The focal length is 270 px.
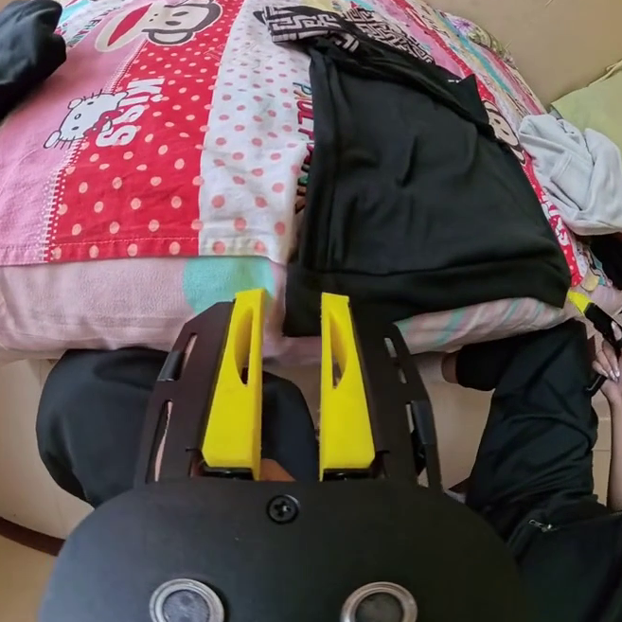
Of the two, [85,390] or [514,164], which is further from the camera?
[514,164]

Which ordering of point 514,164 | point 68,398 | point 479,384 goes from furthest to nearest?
point 479,384, point 514,164, point 68,398

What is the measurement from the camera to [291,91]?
21.1cm

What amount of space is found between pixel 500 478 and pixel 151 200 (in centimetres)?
55.8

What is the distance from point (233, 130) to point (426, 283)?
0.20 meters

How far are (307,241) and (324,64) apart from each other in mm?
244

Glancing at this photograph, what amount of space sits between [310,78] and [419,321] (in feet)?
0.92

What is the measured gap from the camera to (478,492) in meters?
0.34

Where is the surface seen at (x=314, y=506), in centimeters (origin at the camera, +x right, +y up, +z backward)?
(0.1, -4.1, -4.8)

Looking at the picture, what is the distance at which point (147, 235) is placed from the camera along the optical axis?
144 mm

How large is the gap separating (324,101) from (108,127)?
19.9 centimetres

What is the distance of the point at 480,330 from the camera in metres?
0.29

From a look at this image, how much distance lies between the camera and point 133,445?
131mm

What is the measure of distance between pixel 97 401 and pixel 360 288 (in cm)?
20.3

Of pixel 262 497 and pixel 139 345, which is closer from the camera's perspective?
pixel 262 497

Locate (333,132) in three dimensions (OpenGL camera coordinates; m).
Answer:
(0.022, 0.157, -0.205)

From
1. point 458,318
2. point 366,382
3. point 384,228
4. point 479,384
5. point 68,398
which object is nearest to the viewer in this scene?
point 366,382

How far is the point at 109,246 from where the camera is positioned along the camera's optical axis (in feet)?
0.45

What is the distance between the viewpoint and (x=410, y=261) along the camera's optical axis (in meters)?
0.21

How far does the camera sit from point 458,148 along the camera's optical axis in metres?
0.28

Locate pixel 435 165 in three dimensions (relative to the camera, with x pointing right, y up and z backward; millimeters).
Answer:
(144, 163, -258)

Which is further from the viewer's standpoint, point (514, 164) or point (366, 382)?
point (514, 164)

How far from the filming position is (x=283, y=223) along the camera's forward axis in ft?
0.54
